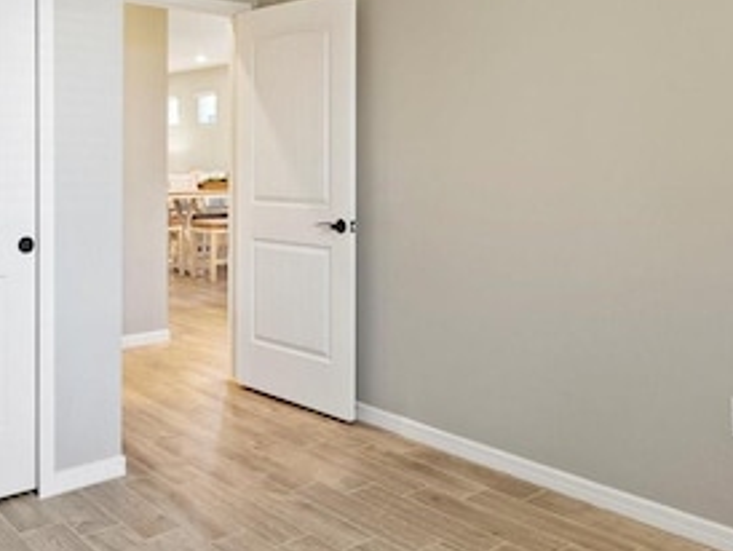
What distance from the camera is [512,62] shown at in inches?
129

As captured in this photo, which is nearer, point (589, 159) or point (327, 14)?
point (589, 159)

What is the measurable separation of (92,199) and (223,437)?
1306 millimetres

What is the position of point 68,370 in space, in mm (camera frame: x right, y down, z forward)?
(-1186, 367, 3064)

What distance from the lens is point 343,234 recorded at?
12.7ft

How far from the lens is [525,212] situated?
331cm

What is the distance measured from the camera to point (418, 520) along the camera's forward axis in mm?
2987

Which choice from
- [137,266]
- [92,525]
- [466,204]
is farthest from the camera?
[137,266]

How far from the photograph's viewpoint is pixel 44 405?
118 inches

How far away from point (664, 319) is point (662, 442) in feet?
1.44

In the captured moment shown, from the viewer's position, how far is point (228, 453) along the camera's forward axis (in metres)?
3.52

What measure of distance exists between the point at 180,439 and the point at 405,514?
1184mm

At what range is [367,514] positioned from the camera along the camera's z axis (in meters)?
3.00

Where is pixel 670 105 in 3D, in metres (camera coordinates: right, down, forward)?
(1.06, -0.61, 2.87)

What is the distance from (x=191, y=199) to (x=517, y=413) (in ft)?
21.0

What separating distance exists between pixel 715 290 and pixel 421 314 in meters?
1.30

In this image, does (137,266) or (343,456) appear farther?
(137,266)

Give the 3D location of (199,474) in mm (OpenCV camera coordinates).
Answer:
(-696, 797, 3277)

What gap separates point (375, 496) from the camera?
3173 millimetres

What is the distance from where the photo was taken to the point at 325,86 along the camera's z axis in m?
3.85

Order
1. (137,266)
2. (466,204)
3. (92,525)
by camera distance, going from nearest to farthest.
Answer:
(92,525), (466,204), (137,266)

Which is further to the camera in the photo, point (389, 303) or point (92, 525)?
point (389, 303)

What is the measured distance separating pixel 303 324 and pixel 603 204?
65.8 inches
